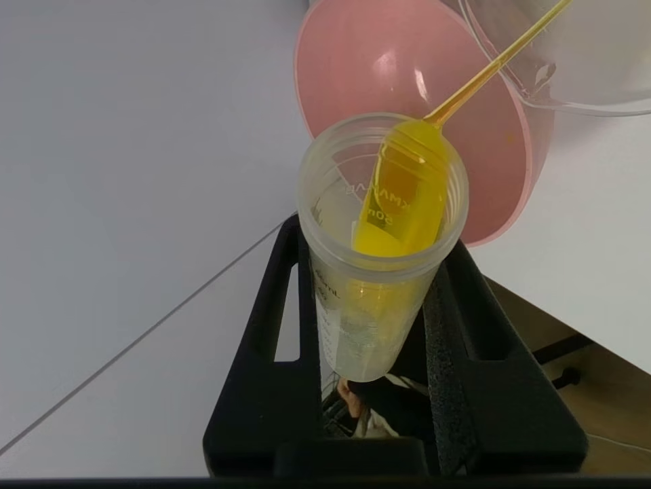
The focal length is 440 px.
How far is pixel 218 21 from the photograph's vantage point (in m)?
0.271

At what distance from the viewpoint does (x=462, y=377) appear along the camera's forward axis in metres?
0.074

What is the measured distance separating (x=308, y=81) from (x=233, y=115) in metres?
0.081

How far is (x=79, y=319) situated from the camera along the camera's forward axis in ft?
1.008

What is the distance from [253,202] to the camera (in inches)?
15.01

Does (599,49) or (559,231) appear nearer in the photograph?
(599,49)

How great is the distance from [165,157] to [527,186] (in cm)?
22.4

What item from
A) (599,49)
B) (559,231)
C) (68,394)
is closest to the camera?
(599,49)

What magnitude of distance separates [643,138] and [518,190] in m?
0.070

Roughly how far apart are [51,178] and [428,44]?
226 mm

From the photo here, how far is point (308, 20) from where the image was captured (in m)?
0.219

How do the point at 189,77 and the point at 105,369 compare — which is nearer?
the point at 189,77

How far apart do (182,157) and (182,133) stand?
0.017m

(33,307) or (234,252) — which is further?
(234,252)

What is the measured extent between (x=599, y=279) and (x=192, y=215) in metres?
0.294

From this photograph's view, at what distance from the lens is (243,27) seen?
28.8 centimetres

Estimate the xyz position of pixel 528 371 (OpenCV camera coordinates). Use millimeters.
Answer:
(35, 22, 74)

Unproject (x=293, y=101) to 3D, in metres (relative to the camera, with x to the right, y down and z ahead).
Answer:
(-0.026, -0.116, 0.355)

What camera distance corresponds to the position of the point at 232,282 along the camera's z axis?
416mm

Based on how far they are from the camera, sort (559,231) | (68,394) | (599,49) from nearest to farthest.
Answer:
1. (599,49)
2. (559,231)
3. (68,394)

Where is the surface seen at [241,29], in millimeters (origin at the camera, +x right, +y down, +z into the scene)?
(-55, -142, 286)

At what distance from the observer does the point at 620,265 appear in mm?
271

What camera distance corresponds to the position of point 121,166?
0.894 ft
